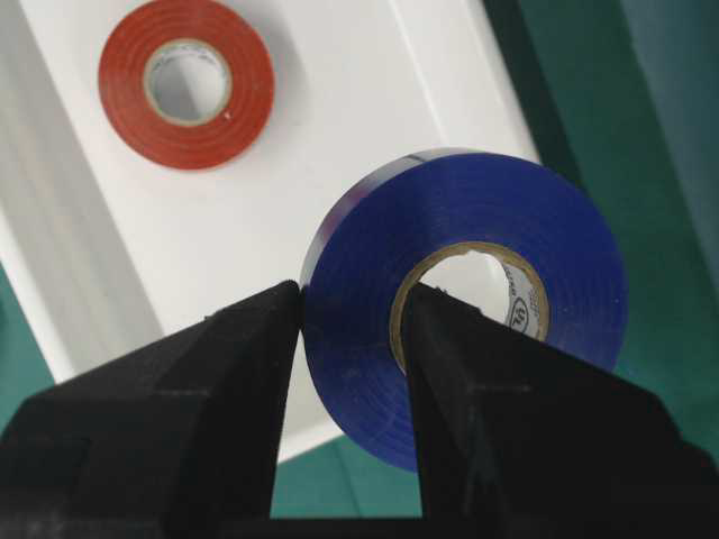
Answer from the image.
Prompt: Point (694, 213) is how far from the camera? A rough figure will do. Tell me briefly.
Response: Close to 38 centimetres.

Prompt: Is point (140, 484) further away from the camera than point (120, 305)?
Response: Nope

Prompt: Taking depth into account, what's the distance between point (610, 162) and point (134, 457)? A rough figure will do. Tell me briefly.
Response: The distance is about 33 centimetres.

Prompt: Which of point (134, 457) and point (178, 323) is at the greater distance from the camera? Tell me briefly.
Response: point (178, 323)

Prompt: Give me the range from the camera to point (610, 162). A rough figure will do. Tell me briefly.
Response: Depth: 37 centimetres.

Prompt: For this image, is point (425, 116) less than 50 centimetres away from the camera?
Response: Yep

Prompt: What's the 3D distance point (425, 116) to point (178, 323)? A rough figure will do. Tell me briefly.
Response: Around 15 centimetres, point to point.

